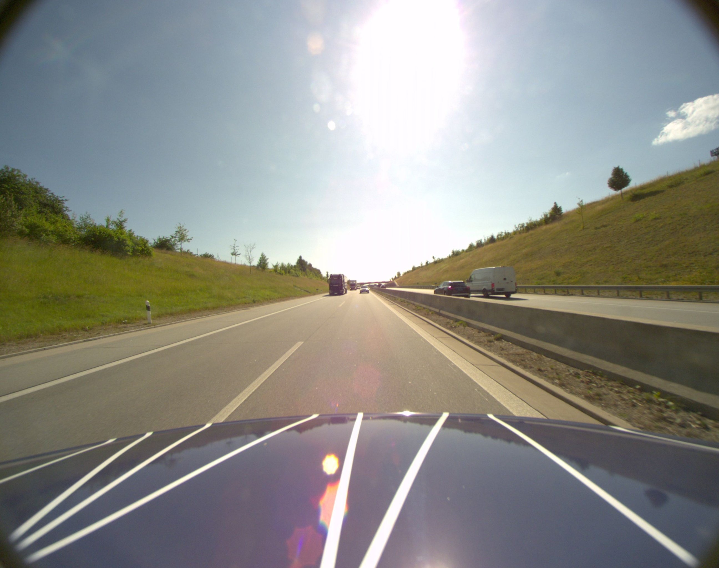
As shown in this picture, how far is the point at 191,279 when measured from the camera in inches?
909

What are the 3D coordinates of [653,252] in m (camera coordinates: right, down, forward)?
(23.83, -2.80, 20.57)

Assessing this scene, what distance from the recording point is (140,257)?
23.0 metres

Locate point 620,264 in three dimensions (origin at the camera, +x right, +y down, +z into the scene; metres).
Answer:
(22.50, -1.96, 21.87)

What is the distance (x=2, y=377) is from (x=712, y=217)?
40.8 meters

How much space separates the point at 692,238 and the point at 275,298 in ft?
126

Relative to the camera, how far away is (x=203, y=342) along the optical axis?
321 inches

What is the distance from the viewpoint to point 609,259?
23876 mm

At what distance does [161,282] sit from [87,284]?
499 cm

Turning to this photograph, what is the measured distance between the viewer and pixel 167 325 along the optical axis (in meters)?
12.6

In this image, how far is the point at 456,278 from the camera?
5681cm

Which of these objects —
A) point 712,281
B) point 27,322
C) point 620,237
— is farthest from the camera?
point 620,237

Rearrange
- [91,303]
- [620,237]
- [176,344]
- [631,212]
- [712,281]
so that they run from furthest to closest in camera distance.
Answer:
[631,212] → [620,237] → [712,281] → [91,303] → [176,344]

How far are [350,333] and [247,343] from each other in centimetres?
329

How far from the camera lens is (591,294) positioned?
61.5 ft

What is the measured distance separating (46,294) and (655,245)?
41.2 meters

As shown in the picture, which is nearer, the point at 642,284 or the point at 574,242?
the point at 642,284

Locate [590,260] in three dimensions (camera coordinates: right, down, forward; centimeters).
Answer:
(2362, -270, 2600)

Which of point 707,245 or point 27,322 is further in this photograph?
point 707,245

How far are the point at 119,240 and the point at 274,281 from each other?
2255 centimetres

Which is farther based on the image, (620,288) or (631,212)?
(631,212)

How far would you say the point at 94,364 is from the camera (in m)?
6.09

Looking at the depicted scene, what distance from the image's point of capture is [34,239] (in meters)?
15.2
